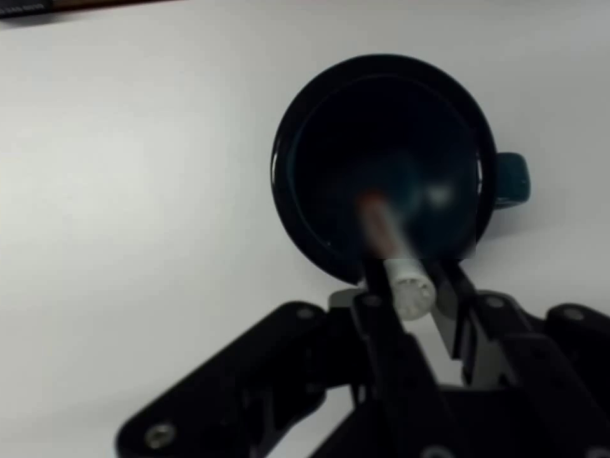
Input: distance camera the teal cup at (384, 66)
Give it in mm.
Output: 196 millimeters, roughly.
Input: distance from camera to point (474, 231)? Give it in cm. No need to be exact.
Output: 20 centimeters from the camera.
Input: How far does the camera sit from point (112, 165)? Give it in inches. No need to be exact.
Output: Maybe 11 inches.
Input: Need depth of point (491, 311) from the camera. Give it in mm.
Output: Around 121 millimeters.
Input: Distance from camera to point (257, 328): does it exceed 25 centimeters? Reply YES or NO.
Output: NO
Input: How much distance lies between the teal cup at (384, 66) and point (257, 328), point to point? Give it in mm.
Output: It's about 132 millimeters.
